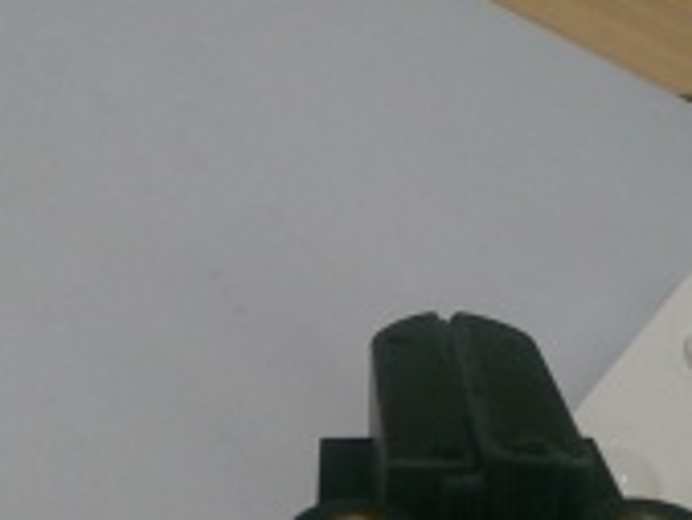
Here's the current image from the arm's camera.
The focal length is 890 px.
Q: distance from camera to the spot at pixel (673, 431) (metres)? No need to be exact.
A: 0.19m from the camera.
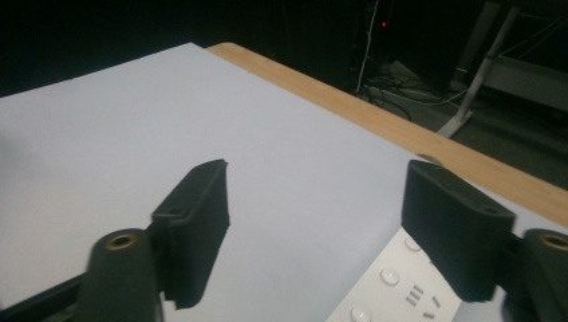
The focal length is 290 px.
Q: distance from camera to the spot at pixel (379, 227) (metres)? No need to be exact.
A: 0.30m from the camera.
